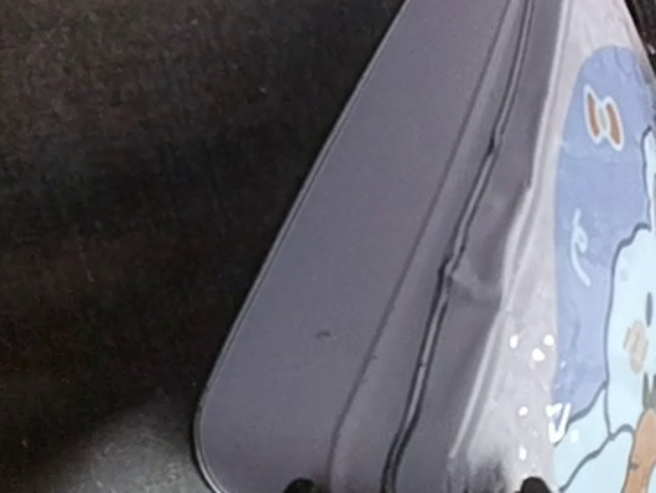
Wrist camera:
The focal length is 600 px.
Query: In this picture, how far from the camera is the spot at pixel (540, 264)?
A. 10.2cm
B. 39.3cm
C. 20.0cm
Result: A.
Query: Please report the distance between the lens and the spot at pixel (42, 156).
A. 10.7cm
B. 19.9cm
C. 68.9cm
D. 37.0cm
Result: A.
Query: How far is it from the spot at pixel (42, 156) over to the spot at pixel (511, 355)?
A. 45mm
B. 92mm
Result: B.
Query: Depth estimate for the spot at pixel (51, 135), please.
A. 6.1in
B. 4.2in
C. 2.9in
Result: B.
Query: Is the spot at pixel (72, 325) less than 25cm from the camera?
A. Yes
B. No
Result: A.
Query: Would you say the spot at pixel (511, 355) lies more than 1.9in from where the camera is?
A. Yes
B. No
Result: A.
